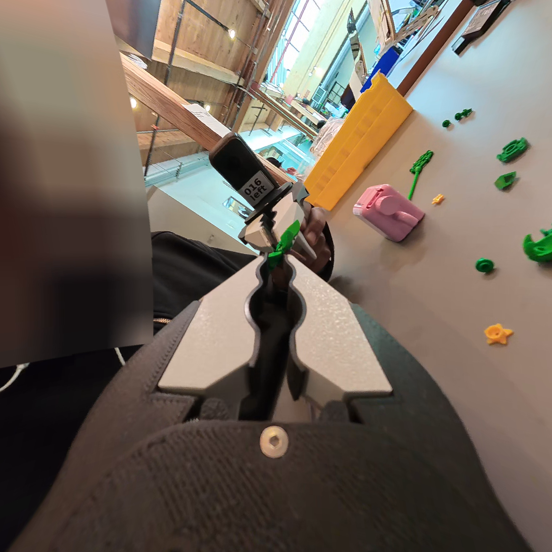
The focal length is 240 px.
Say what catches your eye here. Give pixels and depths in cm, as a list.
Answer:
- green stem [417, 174]: 27.9 cm
- yellow bin [354, 152]: 54.4 cm

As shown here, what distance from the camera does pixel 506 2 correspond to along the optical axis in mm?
354

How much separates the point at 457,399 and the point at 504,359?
1.01 inches

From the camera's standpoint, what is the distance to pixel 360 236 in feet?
1.098

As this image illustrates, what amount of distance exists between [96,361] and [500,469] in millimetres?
299

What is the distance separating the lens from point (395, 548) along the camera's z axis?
3.7 cm

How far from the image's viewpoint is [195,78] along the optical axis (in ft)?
14.116

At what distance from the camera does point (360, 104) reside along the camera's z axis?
1.627ft

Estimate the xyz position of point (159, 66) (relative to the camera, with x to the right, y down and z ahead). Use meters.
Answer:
(-1.632, -2.931, 3.355)

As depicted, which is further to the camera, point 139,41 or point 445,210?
point 139,41

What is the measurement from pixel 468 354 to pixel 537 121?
174mm

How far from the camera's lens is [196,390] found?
63 millimetres

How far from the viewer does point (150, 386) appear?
6.4cm

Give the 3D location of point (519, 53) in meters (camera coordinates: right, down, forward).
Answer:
(0.245, -0.223, 0.240)

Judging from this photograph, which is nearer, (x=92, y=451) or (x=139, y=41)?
(x=92, y=451)

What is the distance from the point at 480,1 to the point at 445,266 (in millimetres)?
699

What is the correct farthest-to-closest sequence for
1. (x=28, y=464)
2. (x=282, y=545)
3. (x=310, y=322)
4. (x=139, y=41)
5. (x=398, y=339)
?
(x=139, y=41)
(x=28, y=464)
(x=398, y=339)
(x=310, y=322)
(x=282, y=545)

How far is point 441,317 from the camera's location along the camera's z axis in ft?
0.457
